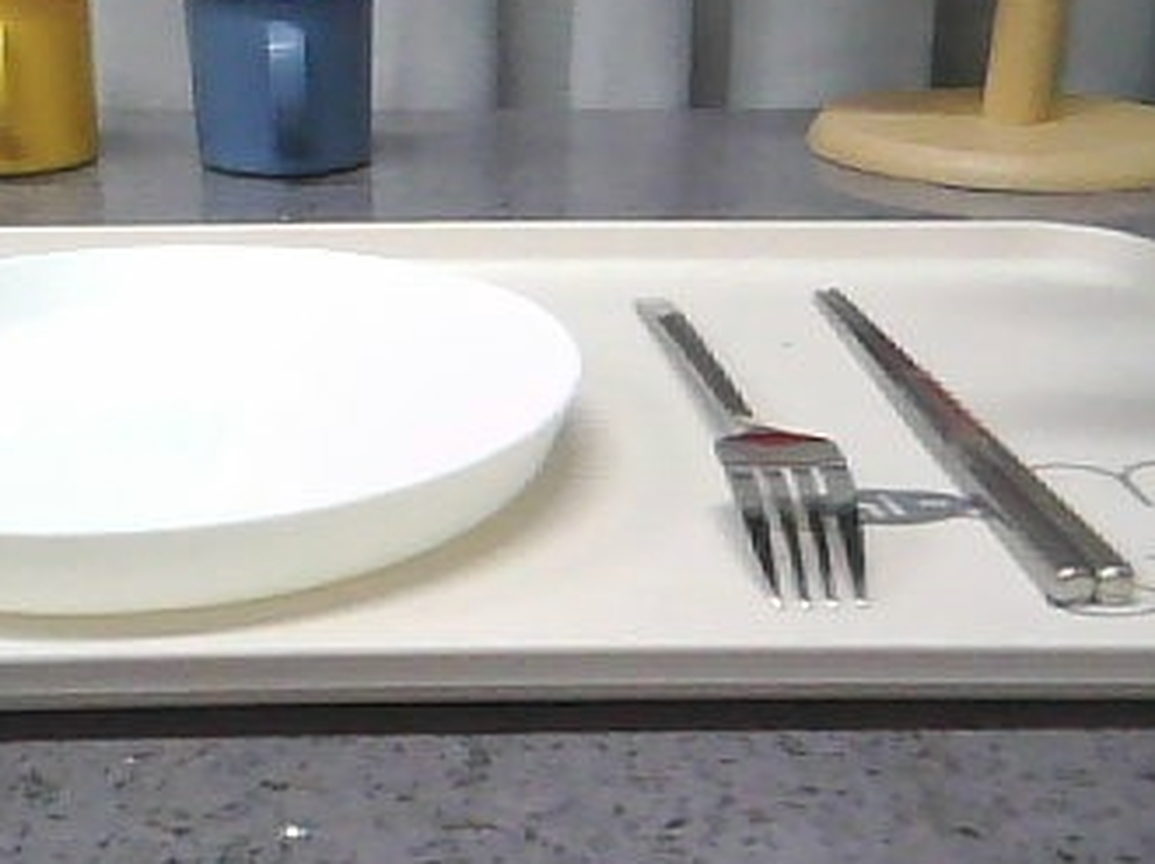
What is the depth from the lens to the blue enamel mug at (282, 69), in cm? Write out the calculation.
True span ≈ 6.4 cm
Edges: (194, 69), (369, 69)
Span in the image = 369 − 194 = 175 px
Focal length ≈ 1720 px
Distance from the camera = focal length × true span ÷ span in the image = 1720 × 6.4 ÷ 175 = 62.9 cm
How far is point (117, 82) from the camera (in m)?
0.765
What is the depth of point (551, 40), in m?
0.815
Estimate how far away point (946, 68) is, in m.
0.825
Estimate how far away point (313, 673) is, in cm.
26.1
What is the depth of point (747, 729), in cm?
27.0
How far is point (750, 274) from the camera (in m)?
0.499
